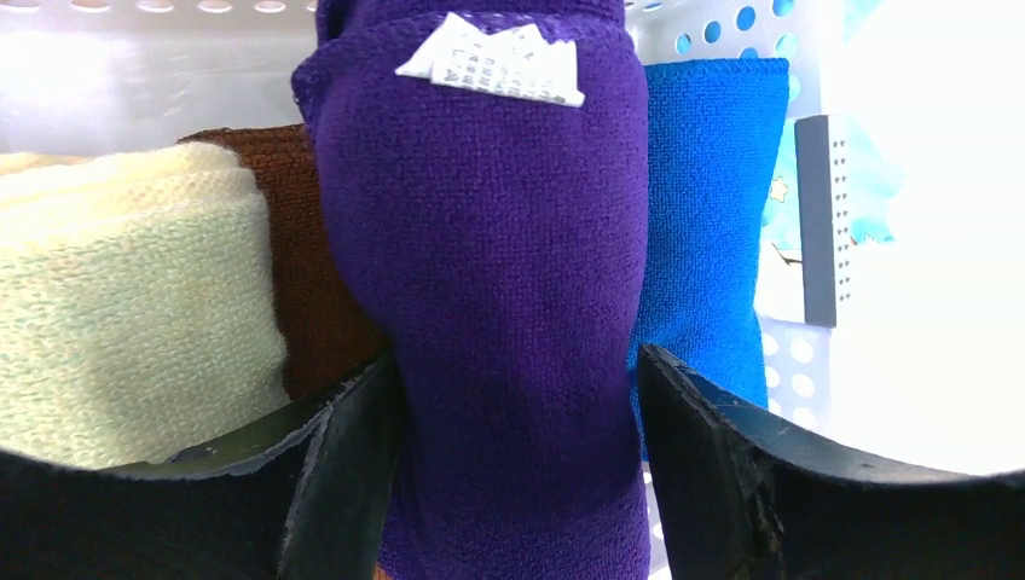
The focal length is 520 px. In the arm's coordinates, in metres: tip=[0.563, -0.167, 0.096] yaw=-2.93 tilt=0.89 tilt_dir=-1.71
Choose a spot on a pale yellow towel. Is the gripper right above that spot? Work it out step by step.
Pale yellow towel: at (144, 343)
Going straight down, the gripper lands at: (521, 357)
Gap right in the picture: about -0.081 m
Gap up in the picture: about 0.014 m
Picture right, in the arm's axes = (cos(yaw), sin(yaw)) = (cos(-2.93), sin(-2.93)) = (-0.978, -0.210)
Picture up, in the arm's axes = (-sin(yaw), cos(yaw)) = (0.210, -0.978)
Move = gap right * picture right + gap up * picture up = -0.081 * (-0.978, -0.210) + 0.014 * (0.210, -0.978) = (0.082, 0.003) m
Goal = tip + move = (0.563, -0.167) + (0.082, 0.003) = (0.645, -0.164) m
Length of the move = sqrt(0.082^2 + 0.003^2) = 0.082 m
Lined up (within 0.02 m)? 0.082 >= 0.02, so no
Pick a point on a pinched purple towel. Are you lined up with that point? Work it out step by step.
Pinched purple towel: at (485, 187)
Going straight down, the gripper lands at: (521, 357)
Gap right in the picture: about -0.028 m
Gap up in the picture: about 0.040 m
Picture right, in the arm's axes = (cos(yaw), sin(yaw)) = (cos(-2.93), sin(-2.93)) = (-0.978, -0.210)
Picture up, in the arm's axes = (-sin(yaw), cos(yaw)) = (0.210, -0.978)
Move = gap right * picture right + gap up * picture up = -0.028 * (-0.978, -0.210) + 0.040 * (0.210, -0.978) = (0.036, -0.033) m
Goal = tip + move = (0.563, -0.167) + (0.036, -0.033) = (0.599, -0.200) m
Length of the move = sqrt(0.036^2 + (-0.033)^2) = 0.049 m
Lined up (within 0.02 m)? 0.049 >= 0.02, so no
